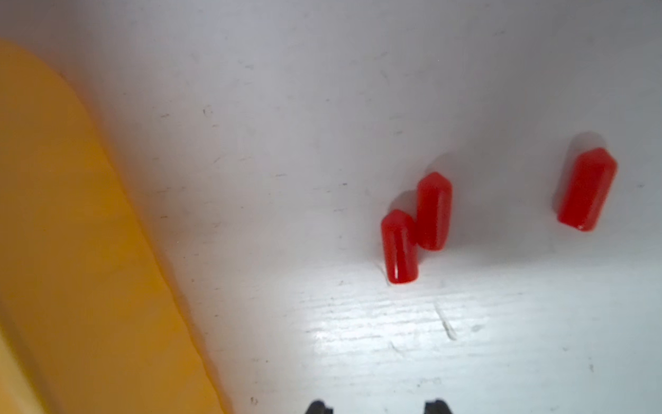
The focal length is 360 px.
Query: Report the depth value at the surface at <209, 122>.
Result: 0.135 metres
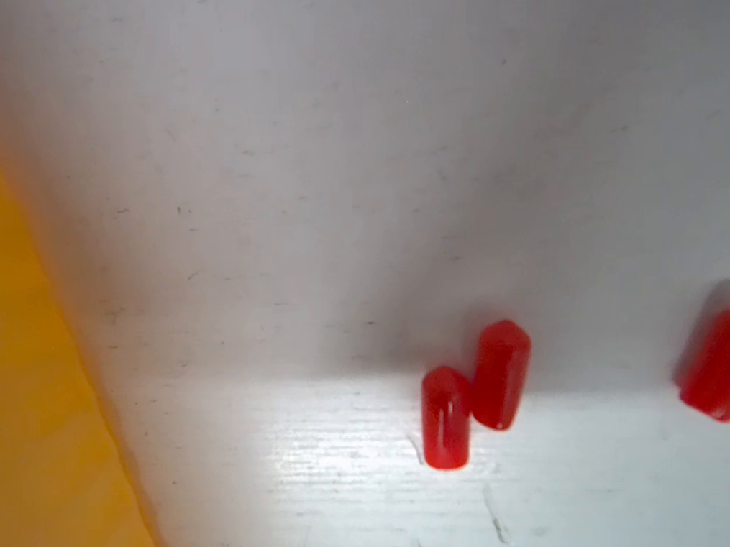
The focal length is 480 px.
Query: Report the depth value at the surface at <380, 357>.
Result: 0.126 metres
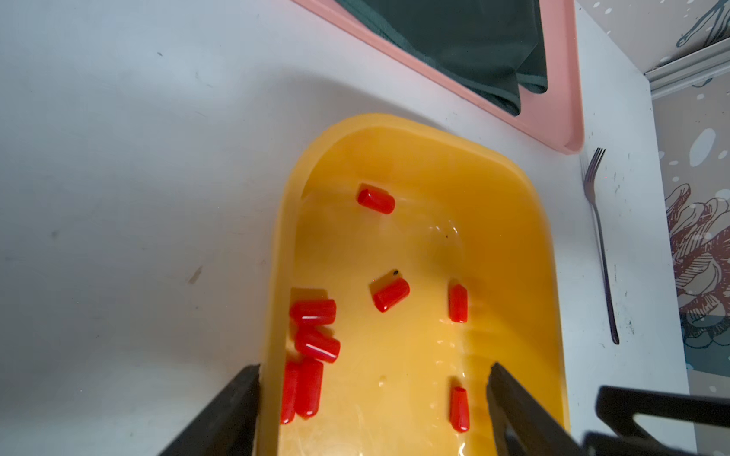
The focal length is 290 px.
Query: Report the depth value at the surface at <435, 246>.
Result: 0.201 metres
